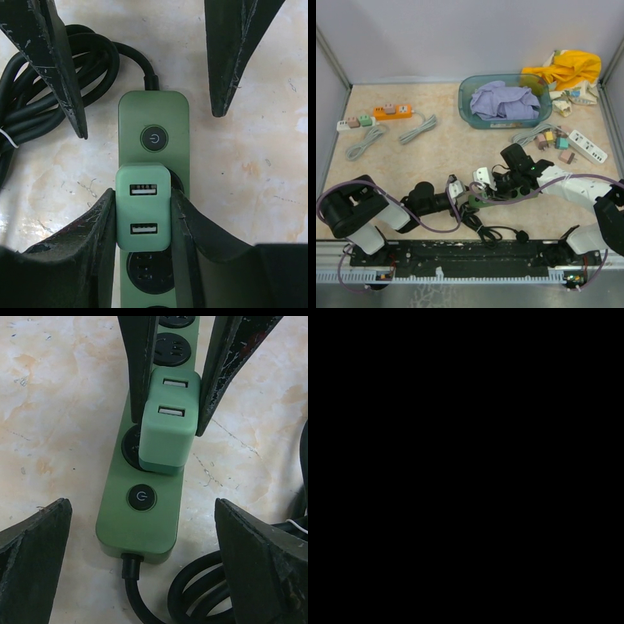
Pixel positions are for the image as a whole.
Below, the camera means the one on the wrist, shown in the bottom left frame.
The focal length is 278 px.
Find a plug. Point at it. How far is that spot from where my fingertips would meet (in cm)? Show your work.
Where the fingertips would meet: at (142, 506), depth ~ 14.9 cm
Plug: at (165, 425), depth ~ 12.5 cm
Ahead = object depth - fingertip depth = 12.5 - 14.9 = -2.4 cm
Right of the fingertips ~ 1.1 cm
Down from the fingertips ~ -3.9 cm
Total distance = sqrt(ahead**2 + right**2 + down**2) = sqrt((-2.4)**2 + 1.1**2 + (-3.9)**2) = 4.7 cm
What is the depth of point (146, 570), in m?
0.17
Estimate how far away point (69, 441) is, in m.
0.21
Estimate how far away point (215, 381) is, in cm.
11.7
